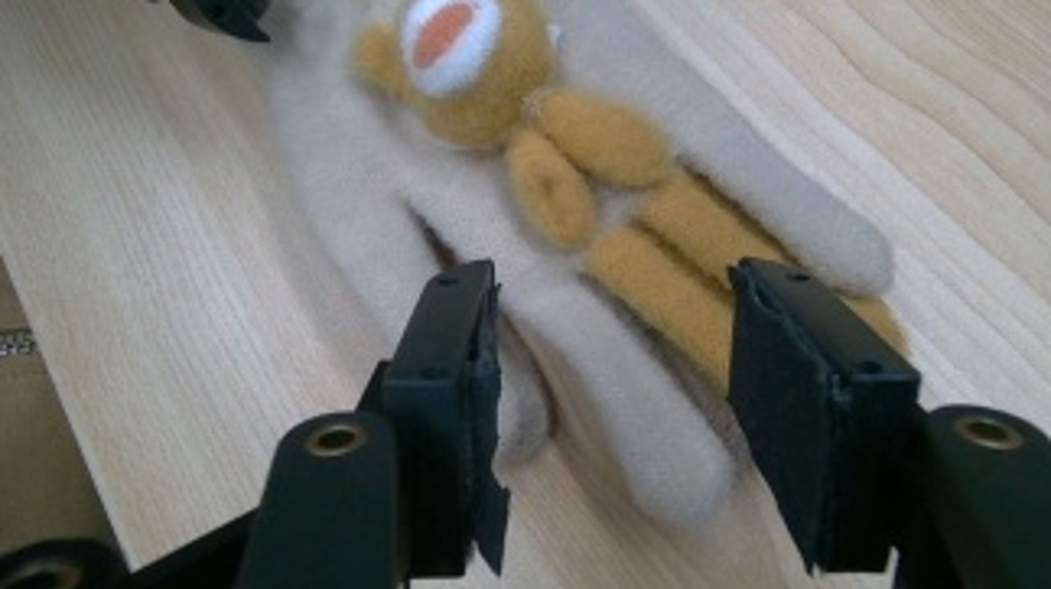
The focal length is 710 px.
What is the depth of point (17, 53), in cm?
21.8
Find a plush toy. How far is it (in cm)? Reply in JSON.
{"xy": [463, 63], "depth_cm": 14.3}
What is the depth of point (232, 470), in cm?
17.0
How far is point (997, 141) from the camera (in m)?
0.190
